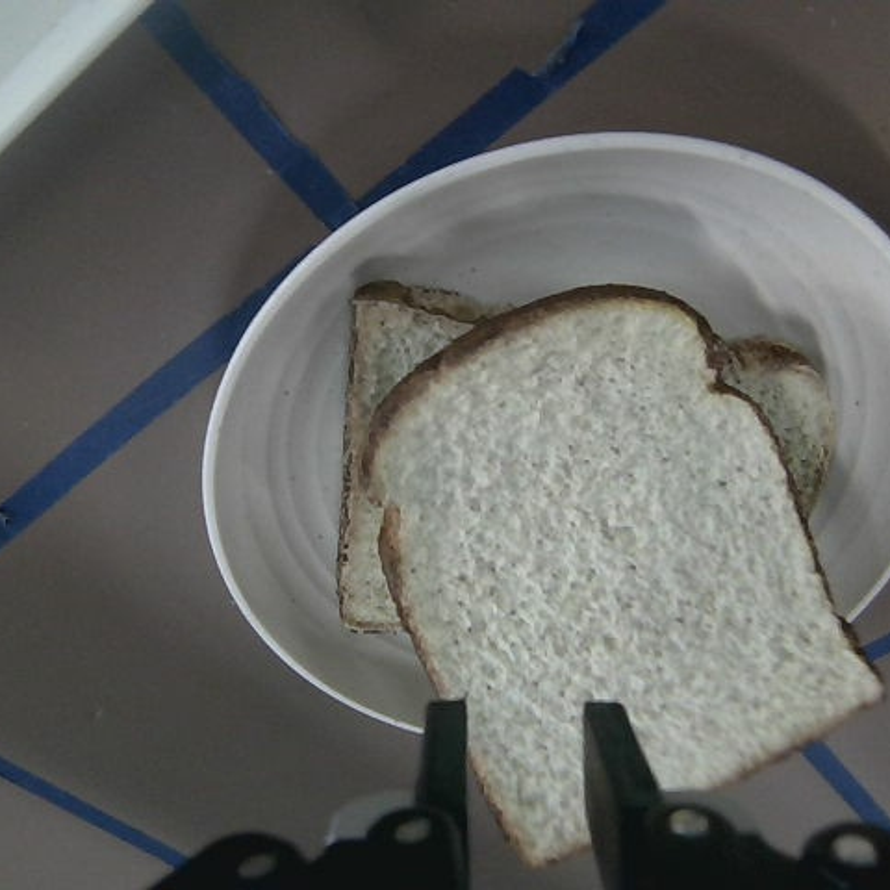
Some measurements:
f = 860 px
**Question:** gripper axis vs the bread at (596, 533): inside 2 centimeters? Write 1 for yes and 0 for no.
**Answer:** 0

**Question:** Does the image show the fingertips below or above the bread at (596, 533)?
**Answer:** In the image, the fingertips are below the bread at (596, 533).

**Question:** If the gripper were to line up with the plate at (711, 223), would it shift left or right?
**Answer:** That's right.

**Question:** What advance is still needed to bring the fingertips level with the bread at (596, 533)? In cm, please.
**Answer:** Approximately 4.8 centimeters.

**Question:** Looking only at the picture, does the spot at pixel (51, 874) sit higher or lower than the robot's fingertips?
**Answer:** The spot at pixel (51, 874) is lower in the picture.

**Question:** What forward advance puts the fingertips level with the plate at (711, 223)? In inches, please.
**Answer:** Still 2.0 inches.

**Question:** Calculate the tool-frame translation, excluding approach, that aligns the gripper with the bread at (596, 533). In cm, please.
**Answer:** It's 2.0 centimeters right and 3.4 centimeters up in the gripper's frame.

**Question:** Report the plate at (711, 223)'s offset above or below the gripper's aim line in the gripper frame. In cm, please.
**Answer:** The gripper's vertical error to the plate at (711, 223), expressed in its own frame, is 10.7 centimeters up.

